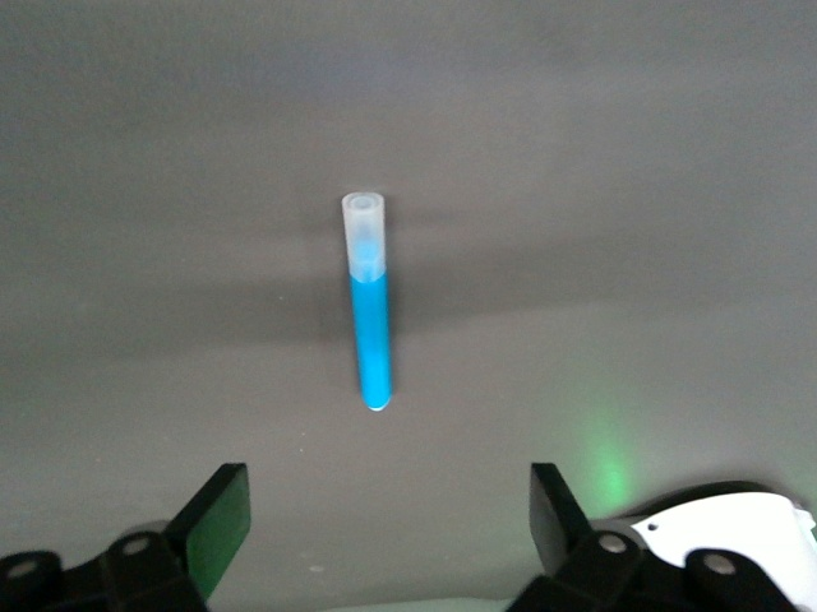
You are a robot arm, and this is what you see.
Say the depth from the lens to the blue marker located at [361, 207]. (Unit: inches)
7.7
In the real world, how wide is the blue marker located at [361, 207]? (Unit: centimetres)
1.5
